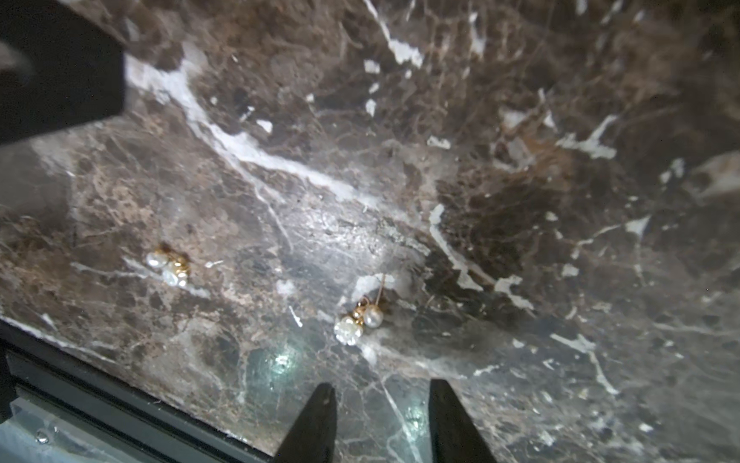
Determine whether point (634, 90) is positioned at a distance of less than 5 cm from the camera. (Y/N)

N

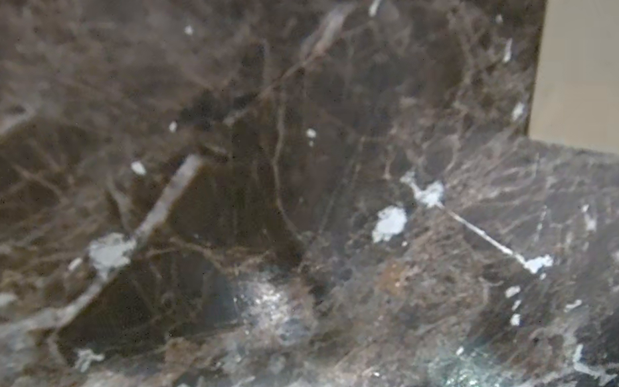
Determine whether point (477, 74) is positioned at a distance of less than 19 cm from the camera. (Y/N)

Y

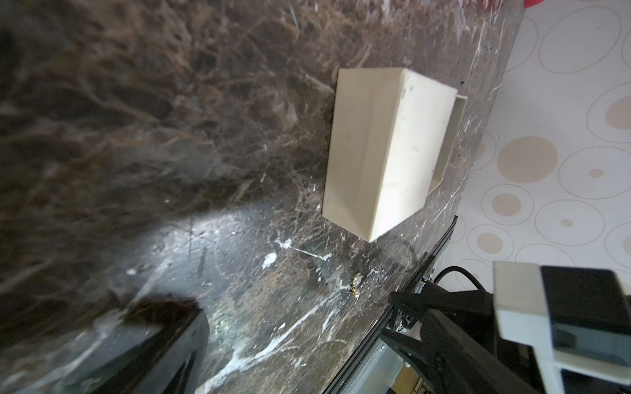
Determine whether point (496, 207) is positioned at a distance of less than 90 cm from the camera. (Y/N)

Y

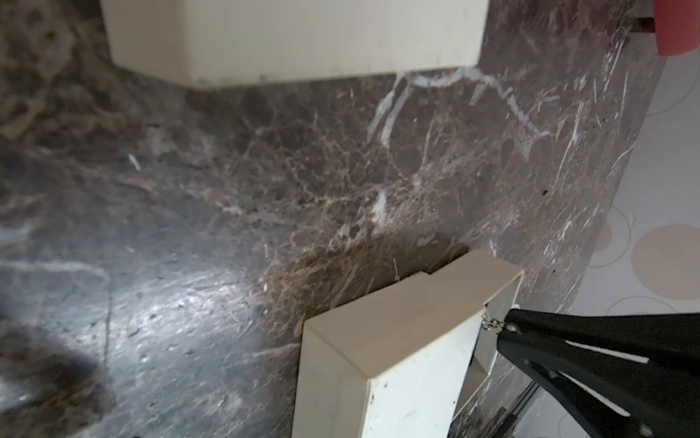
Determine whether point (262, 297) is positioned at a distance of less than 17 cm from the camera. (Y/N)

Y

